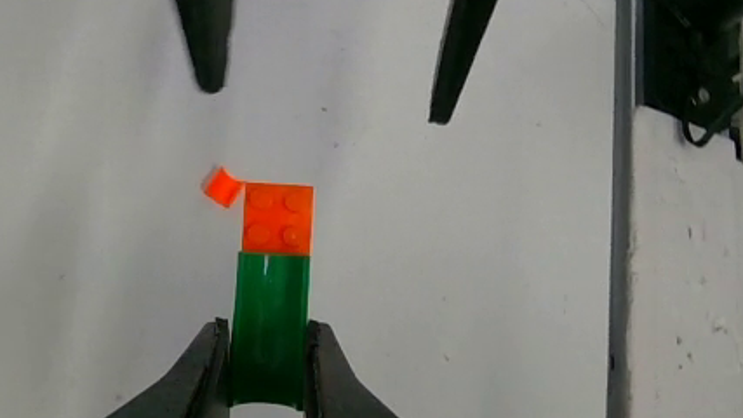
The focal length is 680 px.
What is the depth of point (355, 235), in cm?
38.6
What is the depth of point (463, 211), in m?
0.412
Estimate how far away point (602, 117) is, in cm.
46.8
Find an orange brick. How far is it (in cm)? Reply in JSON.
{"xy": [277, 218], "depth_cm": 15.6}
